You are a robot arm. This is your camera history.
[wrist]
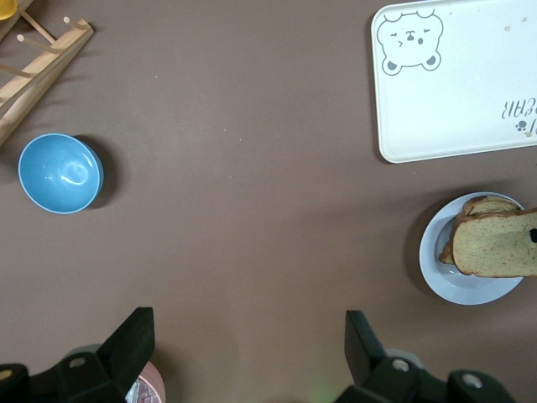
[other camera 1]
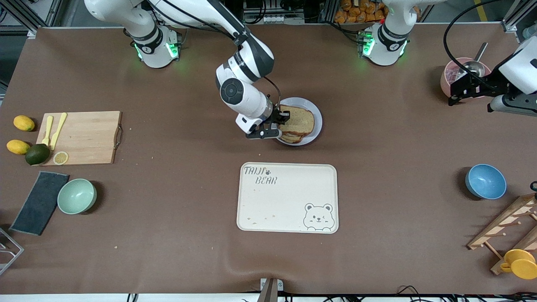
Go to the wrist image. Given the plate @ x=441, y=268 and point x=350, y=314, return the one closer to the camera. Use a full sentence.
Of the plate @ x=441, y=268 and point x=350, y=314, the shallower in depth is point x=350, y=314.
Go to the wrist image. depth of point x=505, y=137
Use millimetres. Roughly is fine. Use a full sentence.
From the look of it, point x=505, y=137 is 598 millimetres from the camera.
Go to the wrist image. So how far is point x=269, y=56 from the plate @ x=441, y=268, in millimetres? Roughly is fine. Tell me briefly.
Straight-line distance, point x=269, y=56 to the plate @ x=441, y=268: 508 millimetres.
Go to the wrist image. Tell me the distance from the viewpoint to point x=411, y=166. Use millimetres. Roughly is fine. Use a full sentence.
In camera coordinates, point x=411, y=166 has a depth of 606 millimetres.
